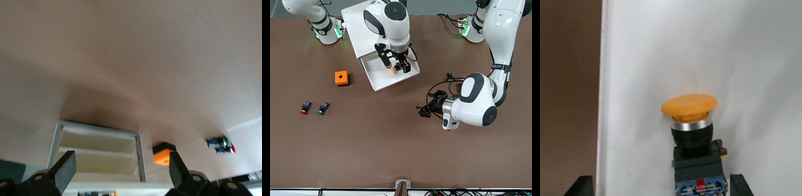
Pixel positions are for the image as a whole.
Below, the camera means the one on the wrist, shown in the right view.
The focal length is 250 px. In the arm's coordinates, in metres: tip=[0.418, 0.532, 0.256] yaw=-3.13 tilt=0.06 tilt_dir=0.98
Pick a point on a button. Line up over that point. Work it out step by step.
Button: at (694, 146)
Going straight down, the gripper lands at: (667, 147)
Offset right in the image ≈ 0.022 m
Offset up in the image ≈ 0.013 m
Image right, in the arm's axes = (cos(yaw), sin(yaw)) = (cos(-3.13), sin(-3.13)) = (-1.000, -0.012)
Image up, in the arm's axes = (-sin(yaw), cos(yaw)) = (0.012, -1.000)
Move = offset right × image right + offset up × image up = 0.022 × (-1.000, -0.012) + 0.013 × (0.012, -1.000) = (-0.022, -0.013) m
Target = tip + move = (0.418, 0.532) + (-0.022, -0.013) = (0.396, 0.519) m
Length of the move = √((-0.022)² + (-0.013)²) = 0.026 m
Lined up already (within 0.02 m)? 0.026 ≥ 0.02, so no
